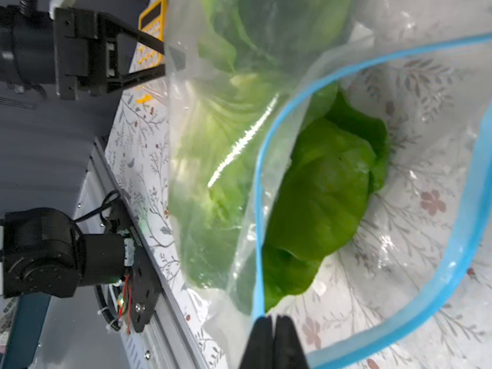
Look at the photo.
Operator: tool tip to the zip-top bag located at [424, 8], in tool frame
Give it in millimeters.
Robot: 93 mm right; 65 mm up; 167 mm forward
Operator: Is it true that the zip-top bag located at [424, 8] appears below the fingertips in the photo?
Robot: no
